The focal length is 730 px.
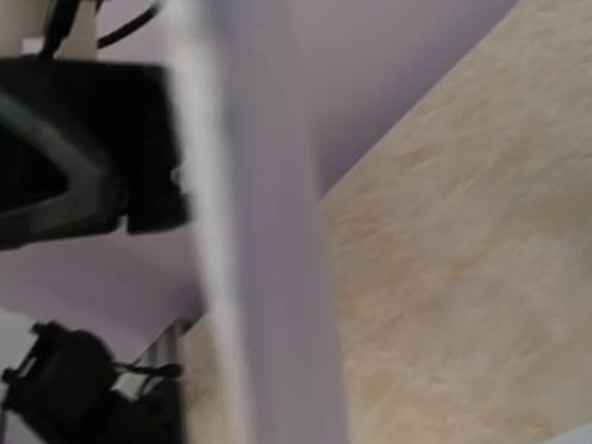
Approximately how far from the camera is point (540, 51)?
24.57 inches

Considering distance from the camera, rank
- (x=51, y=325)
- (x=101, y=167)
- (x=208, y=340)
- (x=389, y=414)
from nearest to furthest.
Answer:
(x=101, y=167), (x=389, y=414), (x=51, y=325), (x=208, y=340)

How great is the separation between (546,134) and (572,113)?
0.98 inches

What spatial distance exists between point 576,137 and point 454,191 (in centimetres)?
11.1

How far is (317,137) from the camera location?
80.5 cm

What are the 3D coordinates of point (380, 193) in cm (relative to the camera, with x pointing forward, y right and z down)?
(67.0, 7.8, -2.6)

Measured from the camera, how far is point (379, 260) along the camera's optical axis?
1.934 ft

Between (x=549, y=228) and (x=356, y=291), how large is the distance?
17.9 centimetres

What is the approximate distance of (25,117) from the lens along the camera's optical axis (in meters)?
0.214

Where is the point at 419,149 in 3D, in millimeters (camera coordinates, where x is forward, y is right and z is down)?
(672, 114, -67)

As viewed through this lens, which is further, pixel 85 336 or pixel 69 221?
pixel 85 336

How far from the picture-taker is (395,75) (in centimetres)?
79.9

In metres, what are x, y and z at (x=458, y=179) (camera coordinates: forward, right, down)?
(0.584, 0.131, -0.034)

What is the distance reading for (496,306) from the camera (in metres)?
0.441

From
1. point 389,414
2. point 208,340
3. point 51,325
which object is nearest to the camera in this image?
point 389,414

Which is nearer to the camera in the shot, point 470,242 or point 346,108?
point 470,242

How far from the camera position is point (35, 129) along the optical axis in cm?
21.2

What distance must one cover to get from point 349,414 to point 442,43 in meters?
0.473

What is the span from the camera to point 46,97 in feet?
0.778

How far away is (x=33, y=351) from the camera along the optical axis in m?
0.555

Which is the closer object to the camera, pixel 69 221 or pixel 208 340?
pixel 69 221

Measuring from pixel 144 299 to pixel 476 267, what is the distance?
45.5 cm

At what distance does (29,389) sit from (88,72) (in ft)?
1.159
